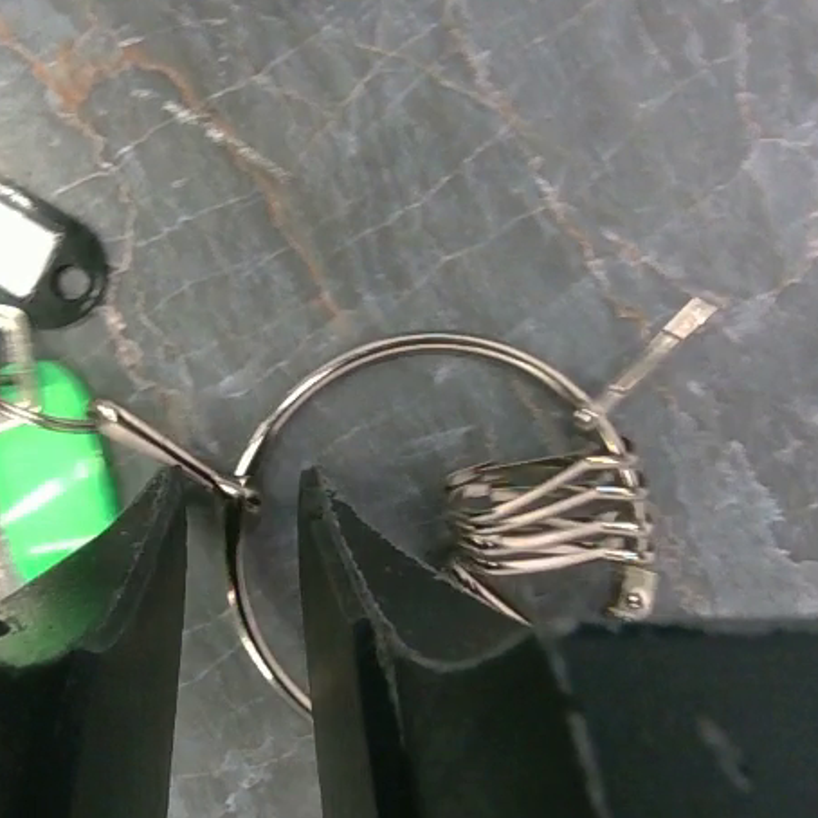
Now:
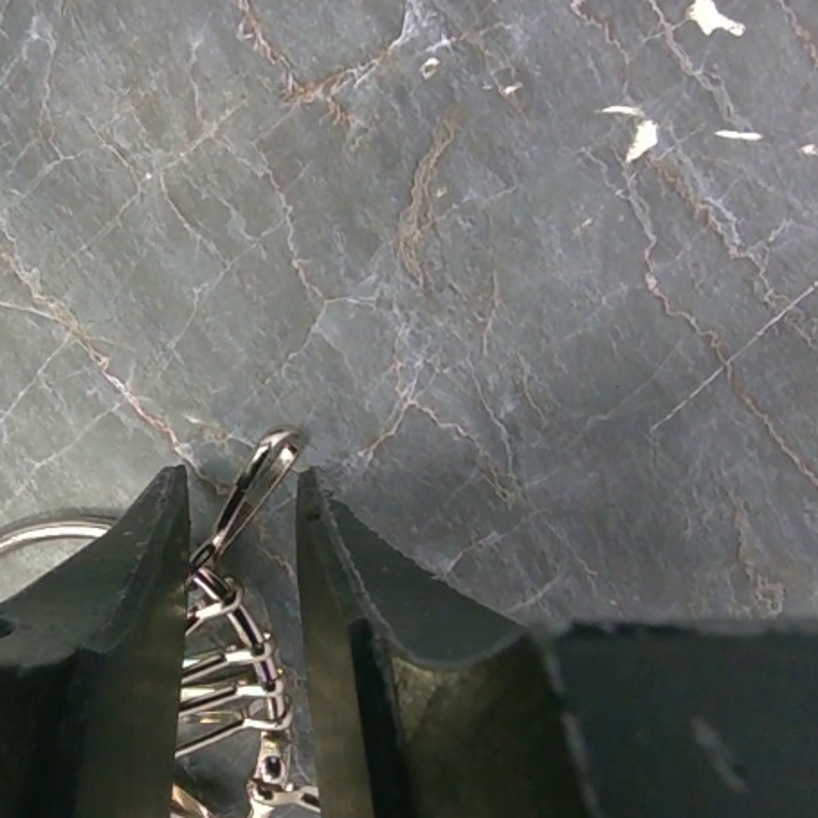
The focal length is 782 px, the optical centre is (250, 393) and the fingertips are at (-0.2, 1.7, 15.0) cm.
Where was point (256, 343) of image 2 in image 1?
[688, 169]
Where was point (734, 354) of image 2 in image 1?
out of view
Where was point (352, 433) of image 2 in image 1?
[759, 275]
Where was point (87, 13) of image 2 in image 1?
out of view
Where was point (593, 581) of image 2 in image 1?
out of view
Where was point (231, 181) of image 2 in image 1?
[697, 1]
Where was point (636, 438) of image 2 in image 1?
out of view
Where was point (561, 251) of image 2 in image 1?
out of view
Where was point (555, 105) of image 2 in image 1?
out of view
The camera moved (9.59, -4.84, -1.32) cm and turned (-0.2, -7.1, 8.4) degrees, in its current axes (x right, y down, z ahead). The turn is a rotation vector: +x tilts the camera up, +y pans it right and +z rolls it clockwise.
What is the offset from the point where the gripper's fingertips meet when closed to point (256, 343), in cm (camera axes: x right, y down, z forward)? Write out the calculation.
In image 1: (688, 169)
Lens distortion: small
With the camera's turn undone = (688, 169) rotated by (0.2, 7.1, -8.4) degrees = (783, 74)
Disparity in x = 783 - 256 = 527 px
Pixels from centre = 783 - 250 = 533 px
Depth = (focal length * move right - pixels from centre * move ahead) / disparity = (782 * 9.59 - 533 * (-1.32)) / 527 = (7499.38 - (-703.56)) / 527 = 8202.94 / 527 = 15.6 cm
Right of the camera = (x - centre x) * depth / focal length = (256 - 250) * 15.6 / 782 = 0.1 cm
Down from the camera = (y - centre y) * depth / focal length = (343 - 393) * 15.6 / 782 = -1.0 cm
Offset = (right, down, depth) - fingertips = (0.1, -1.0, 15.6) - (-0.2, 1.7, 15.0) = (0.3, -2.7, 0.6) cm
Between the fingers? no
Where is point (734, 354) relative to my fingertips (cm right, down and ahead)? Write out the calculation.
In image 1: out of view, so can't triangulate
Estimated depth: about 14.8 cm
Right of the camera: about 9.3 cm
Down from the camera: about -0.8 cm
Offset = (right, down, depth) - fingertips = (9.3, -0.8, 14.8) - (-0.2, 1.7, 15.0) = (9.5, -2.5, -0.2) cm
Between the fingers? no
